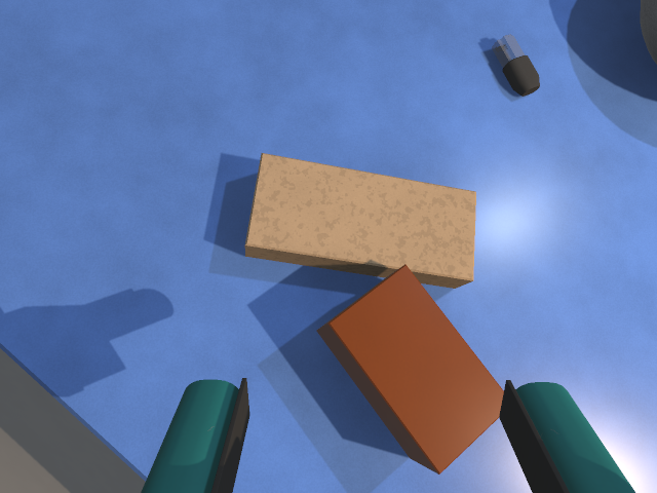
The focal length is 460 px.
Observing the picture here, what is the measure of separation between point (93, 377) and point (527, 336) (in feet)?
0.66

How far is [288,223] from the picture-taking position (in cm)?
20.4

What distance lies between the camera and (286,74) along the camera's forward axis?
0.815 ft

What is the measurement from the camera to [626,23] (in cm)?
29.7

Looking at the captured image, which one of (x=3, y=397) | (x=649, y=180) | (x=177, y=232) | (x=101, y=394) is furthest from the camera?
(x=3, y=397)

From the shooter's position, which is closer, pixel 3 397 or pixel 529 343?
pixel 529 343

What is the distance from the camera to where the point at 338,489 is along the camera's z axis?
20.0cm

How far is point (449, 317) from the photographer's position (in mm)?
228

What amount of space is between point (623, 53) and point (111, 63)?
30.0cm

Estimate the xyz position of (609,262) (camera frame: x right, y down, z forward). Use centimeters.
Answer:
(15.1, 0.9, 25.0)

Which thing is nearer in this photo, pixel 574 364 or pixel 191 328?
pixel 191 328

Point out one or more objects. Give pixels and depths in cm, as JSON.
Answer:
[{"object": "box", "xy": [361, 222], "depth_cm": 21.0}, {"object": "plug", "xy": [516, 66], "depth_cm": 26.0}, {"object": "block", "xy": [415, 370], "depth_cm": 18.2}]

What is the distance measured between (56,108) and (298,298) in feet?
0.48

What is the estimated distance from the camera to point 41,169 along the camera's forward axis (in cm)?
21.5

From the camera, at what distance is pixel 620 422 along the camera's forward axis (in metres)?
0.23

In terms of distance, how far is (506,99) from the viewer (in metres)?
0.27

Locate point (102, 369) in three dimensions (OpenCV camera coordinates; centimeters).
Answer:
(-9.6, 5.2, 19.8)

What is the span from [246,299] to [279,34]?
0.15 m
